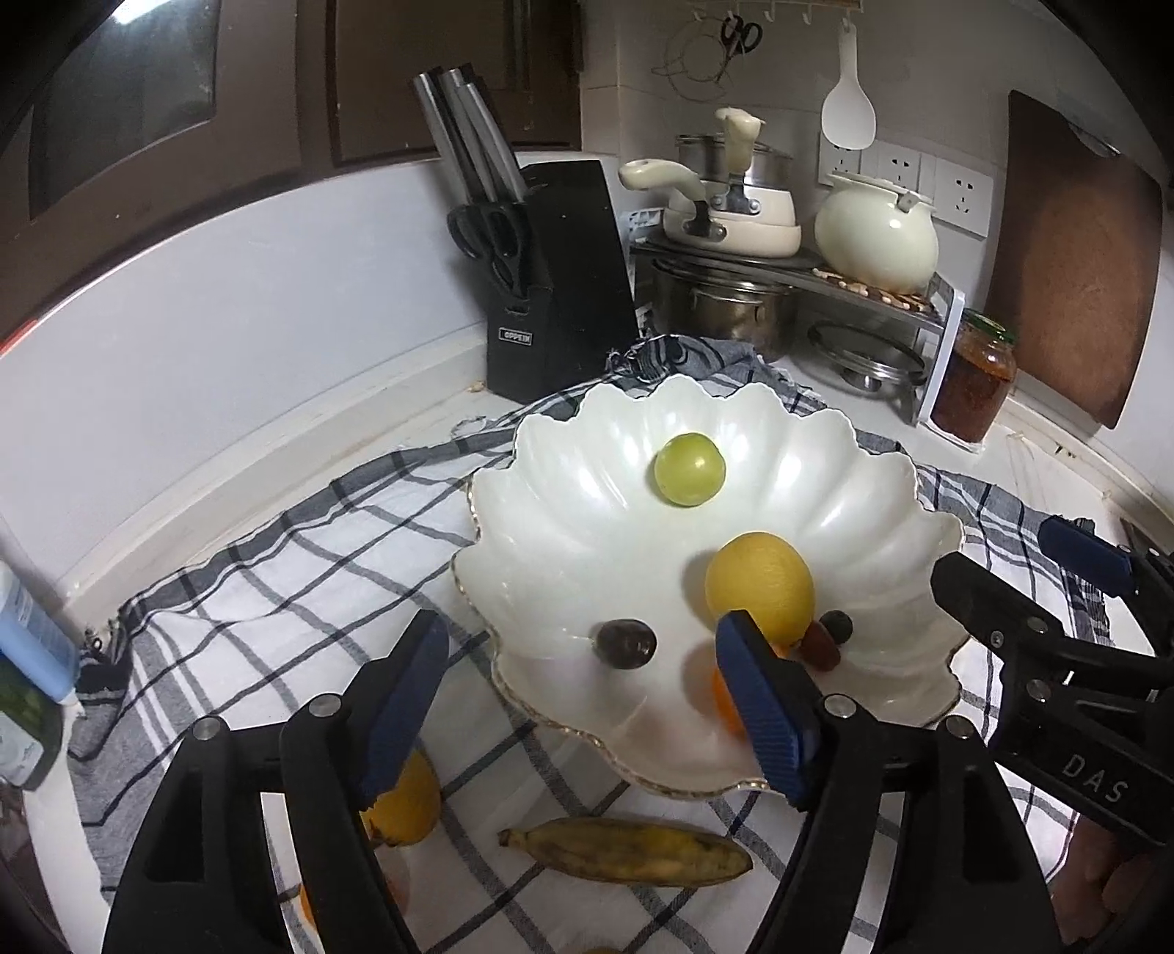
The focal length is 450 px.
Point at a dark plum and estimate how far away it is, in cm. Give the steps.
Pixel: (625, 643)
Edges: (593, 644), (657, 644)
Size in pixels = 657 - 593 = 64 px
True size ≈ 3.1 cm
Depth = focal length × true size / size in pixels = 450 × 3.1 / 64 = 21.8 cm
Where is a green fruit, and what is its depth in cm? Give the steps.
Pixel: (689, 469)
Edges: (656, 492), (719, 450)
Size in pixels = √((719 - 656)² + (492 - 450)²) = 76 px
True size ≈ 5.1 cm
Depth = focal length × true size / size in pixels = 450 × 5.1 / 76 = 30.2 cm
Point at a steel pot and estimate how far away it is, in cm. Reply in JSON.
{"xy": [719, 301], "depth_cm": 45.9}
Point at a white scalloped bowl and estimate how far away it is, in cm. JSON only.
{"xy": [558, 528], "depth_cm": 28.0}
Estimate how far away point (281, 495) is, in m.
0.33
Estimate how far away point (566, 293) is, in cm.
37.2
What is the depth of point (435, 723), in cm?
20.1
